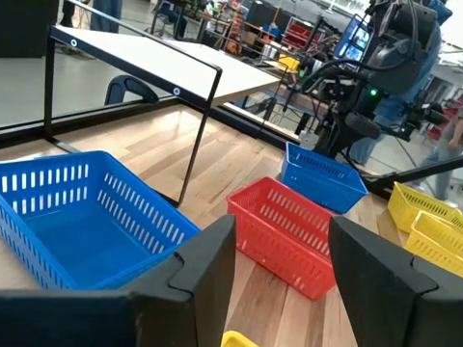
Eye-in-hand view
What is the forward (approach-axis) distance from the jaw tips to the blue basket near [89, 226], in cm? 17.4 centimetres
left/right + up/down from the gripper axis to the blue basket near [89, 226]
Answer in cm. left 17.9 centimetres, down 9.6 centimetres
